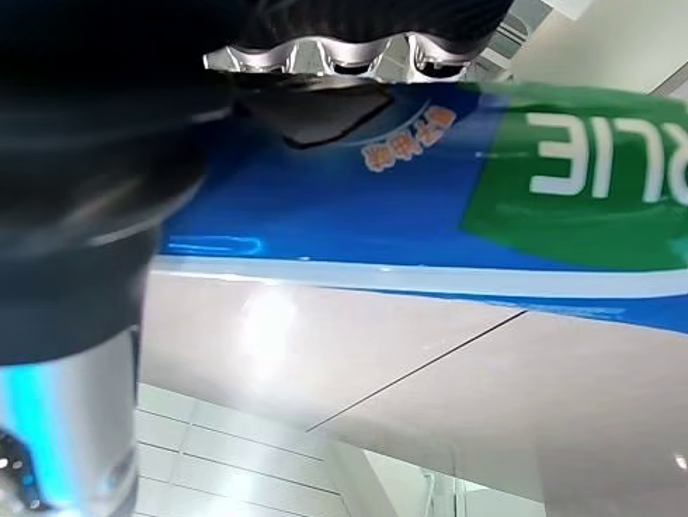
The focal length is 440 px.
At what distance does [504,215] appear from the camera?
96 mm

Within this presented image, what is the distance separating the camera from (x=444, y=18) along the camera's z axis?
104 millimetres

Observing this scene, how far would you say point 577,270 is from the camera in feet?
0.33

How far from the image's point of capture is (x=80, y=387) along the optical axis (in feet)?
0.21

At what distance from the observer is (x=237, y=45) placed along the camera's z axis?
9.1cm

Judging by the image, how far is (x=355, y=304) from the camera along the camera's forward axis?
0.73m

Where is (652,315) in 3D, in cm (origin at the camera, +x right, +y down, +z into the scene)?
(7.0, 1.3, 10.8)

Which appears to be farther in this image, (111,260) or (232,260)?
(232,260)

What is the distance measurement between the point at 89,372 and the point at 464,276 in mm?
77

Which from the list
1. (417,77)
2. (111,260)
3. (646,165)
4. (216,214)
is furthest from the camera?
(417,77)

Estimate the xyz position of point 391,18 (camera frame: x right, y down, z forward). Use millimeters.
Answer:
(10, -53, 100)

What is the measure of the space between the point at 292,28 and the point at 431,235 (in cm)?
5.4

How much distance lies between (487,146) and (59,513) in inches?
4.17

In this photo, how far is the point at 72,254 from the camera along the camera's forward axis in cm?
5.5

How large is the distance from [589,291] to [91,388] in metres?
0.10

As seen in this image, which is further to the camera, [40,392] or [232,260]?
[232,260]

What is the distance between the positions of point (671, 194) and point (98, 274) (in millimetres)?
117

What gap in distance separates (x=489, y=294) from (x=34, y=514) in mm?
101

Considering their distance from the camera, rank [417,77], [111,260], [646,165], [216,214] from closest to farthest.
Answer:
[111,260] < [216,214] < [646,165] < [417,77]

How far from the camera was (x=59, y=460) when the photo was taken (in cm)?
6.5

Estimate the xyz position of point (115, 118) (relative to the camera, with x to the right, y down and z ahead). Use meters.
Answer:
(-0.028, -0.017, 0.052)

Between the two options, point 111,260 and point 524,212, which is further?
point 524,212

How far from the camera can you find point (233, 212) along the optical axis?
3.42 inches
